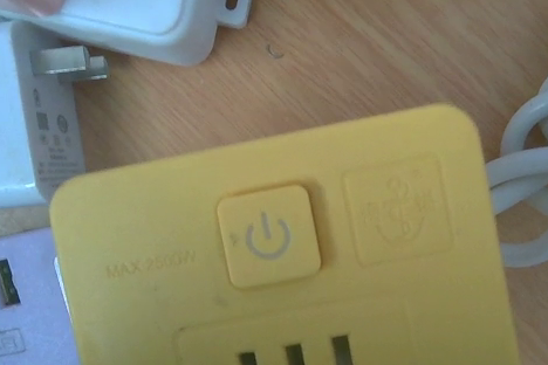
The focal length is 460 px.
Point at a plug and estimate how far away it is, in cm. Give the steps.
Pixel: (8, 73)
Edges: (25, 23), (25, 205)
Apparent size = 205 - 23 = 182 px
Actual size ≈ 4.8 cm
Depth = focal length * actual size / apparent size = 460 * 4.8 / 182 = 12.1 cm
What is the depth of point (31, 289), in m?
0.12
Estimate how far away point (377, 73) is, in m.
0.14
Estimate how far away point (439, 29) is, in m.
0.14
